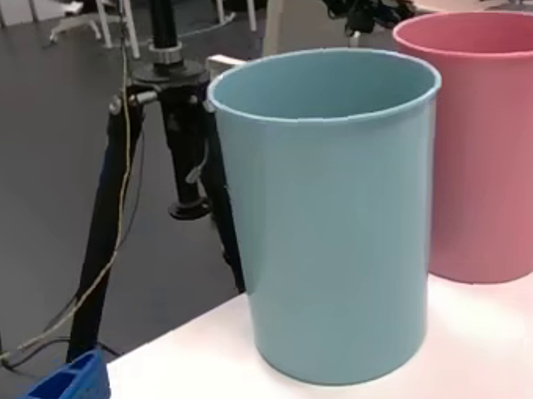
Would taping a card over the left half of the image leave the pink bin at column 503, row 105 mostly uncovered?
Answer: Yes
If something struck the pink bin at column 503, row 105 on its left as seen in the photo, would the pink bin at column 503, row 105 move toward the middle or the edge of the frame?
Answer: The edge
